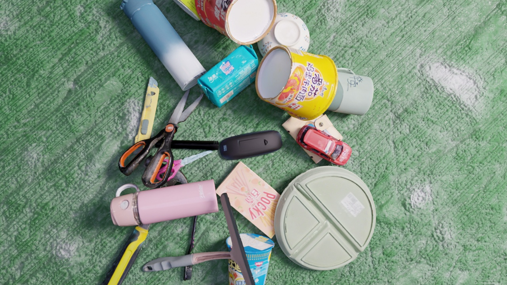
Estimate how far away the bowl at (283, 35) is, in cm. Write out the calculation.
Edge pixels: (257, 42), (309, 42)
Actual size across the line of sight ≈ 11.0 cm
Size in the image = 309 - 257 = 52 px
Focal length ≈ 360 px
Depth = focal length · actual size / size in the image = 360 · 11.0 / 52 = 76.2 cm
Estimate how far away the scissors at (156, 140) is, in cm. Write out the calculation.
Edge pixels: (203, 94), (123, 174)
Actual size across the line of sight ≈ 22.9 cm
Size in the image = √((203 - 123)² + (174 - 94)²) = 113 px
Depth = focal length · actual size / size in the image = 360 · 22.9 / 113 = 73.0 cm
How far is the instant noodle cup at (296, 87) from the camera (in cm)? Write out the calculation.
Edge pixels: (256, 74), (336, 93)
Actual size across the line of sight ≈ 16.0 cm
Size in the image = √((336 - 256)² + (93 - 74)²) = 82 px
Depth = focal length · actual size / size in the image = 360 · 16.0 / 82 = 70.2 cm
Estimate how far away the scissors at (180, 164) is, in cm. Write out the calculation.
Edge pixels: (167, 180), (212, 150)
Actual size across the line of sight ≈ 11.1 cm
Size in the image = √((212 - 167)² + (180 - 150)²) = 54 px
Depth = focal length · actual size / size in the image = 360 · 11.1 / 54 = 74.0 cm
